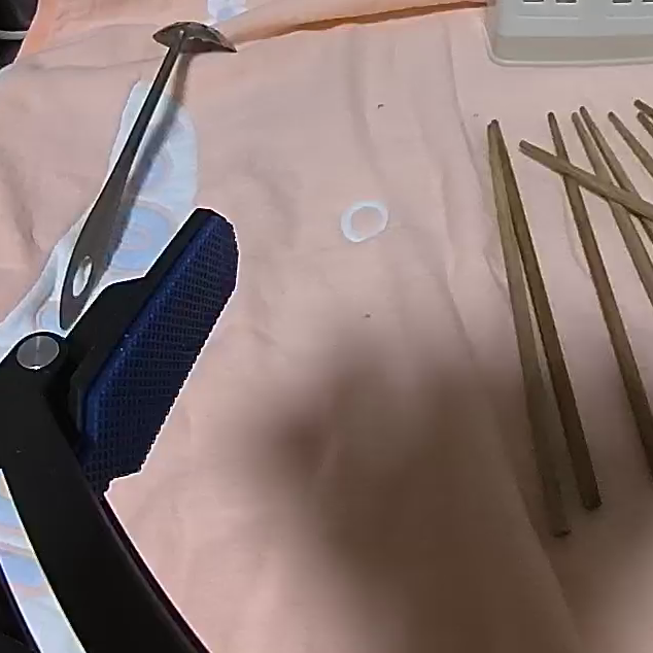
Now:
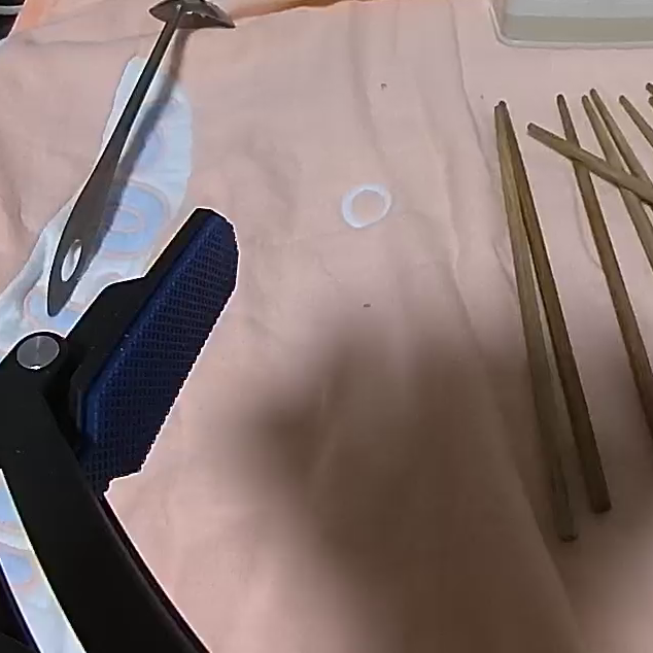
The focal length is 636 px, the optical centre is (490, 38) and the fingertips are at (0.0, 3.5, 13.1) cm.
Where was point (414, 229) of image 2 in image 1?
[411, 243]
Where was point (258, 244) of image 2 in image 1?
[260, 259]
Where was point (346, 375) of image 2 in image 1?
[347, 383]
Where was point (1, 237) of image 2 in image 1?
[13, 255]
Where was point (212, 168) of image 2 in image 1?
[215, 187]
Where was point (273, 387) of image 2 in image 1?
[278, 395]
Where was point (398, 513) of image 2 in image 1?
[397, 513]
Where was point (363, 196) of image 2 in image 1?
[361, 211]
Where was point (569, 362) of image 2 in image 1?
[560, 368]
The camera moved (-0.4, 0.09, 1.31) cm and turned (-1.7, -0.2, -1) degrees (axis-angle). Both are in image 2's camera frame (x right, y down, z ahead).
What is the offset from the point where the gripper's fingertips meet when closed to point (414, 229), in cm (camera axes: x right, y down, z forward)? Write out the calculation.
Same point in image 1: (411, 243)
Lens distortion: small
Without the rotation = (411, 243) rotated by (1.7, 0.2, 1) degrees = (411, 221)
Shift in y = 221 − 229 = -8 px, too small to triangulate
Estimated depth ≈ 28.9 cm
Right of the camera ≈ -3.6 cm
Down from the camera ≈ 9.0 cm
From the fingertips = (right, down, depth) − fingertips = (-3.6, 9.0, 28.9) − (0.0, 3.5, 13.1) = (-3.6, 5.5, 15.8) cm
Between the fingers? no
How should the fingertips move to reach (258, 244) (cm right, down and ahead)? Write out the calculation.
Same point in image 1: (260, 259)
Lens distortion: too large to triangulate
Estimated depth ≈ 26.9 cm
Right of the camera ≈ -10.8 cm
Down from the camera ≈ 9.5 cm
From the fingertips = (right, down, depth) − fingertips = (-10.8, 9.5, 26.9) − (0.0, 3.5, 13.1) = (-10.8, 6.0, 13.8) cm
Between the fingers? no
